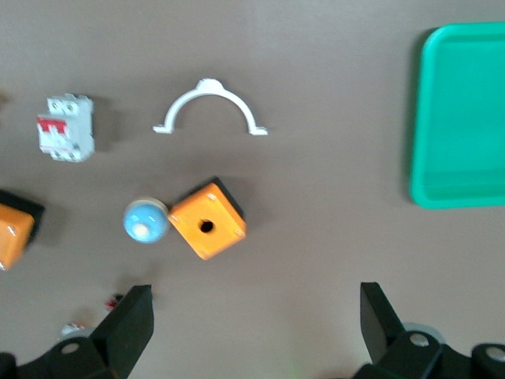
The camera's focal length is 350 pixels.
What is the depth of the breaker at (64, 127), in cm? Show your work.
True size ~ 6.4 cm
Edges: (38, 129), (91, 127)
Size in pixels = sqrt((91 - 38)**2 + (129 - 127)**2) = 53 px
Depth = focal length * true size / size in pixels = 350 * 6.4 / 53 = 42.3 cm
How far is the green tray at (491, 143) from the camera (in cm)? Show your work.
True size ~ 26.4 cm
Edges: (490, 23), (490, 205)
Size in pixels = 205 - 23 = 182 px
Depth = focal length * true size / size in pixels = 350 * 26.4 / 182 = 50.8 cm
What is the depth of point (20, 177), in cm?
50.7
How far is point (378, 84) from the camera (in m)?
0.495
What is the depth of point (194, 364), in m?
0.641
